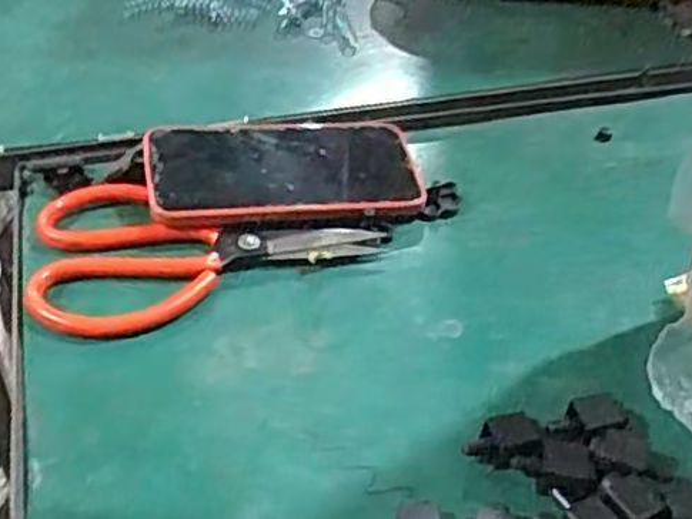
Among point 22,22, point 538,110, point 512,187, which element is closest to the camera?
point 512,187

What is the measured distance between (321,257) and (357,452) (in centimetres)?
12.6

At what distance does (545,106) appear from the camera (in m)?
0.60

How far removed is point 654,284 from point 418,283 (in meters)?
0.13

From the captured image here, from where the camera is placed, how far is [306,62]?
64.8cm

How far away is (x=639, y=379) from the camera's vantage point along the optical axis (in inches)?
16.31

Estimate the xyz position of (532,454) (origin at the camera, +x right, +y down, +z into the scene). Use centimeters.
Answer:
(8.3, 8.6, 39.0)

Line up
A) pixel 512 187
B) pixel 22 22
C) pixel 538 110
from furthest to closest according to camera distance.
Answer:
pixel 22 22 → pixel 538 110 → pixel 512 187

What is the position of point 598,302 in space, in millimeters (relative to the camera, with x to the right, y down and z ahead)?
(135, 23, 469)

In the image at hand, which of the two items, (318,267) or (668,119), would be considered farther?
(668,119)

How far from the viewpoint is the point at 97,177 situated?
53.1 centimetres

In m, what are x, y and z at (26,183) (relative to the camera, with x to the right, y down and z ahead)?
(-0.193, -0.046, 0.531)

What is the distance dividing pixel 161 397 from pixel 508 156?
0.27 m

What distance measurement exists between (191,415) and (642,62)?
43.2 centimetres

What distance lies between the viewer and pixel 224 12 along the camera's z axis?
692 mm

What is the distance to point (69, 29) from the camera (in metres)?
0.70

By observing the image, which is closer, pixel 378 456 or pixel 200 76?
pixel 378 456

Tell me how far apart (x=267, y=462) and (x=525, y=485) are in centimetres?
11.4

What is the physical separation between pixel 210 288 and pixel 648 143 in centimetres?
30.0

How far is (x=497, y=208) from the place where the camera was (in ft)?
1.71

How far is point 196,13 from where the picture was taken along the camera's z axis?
69.1 cm

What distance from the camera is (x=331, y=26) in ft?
2.21

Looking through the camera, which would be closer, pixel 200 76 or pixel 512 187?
pixel 512 187
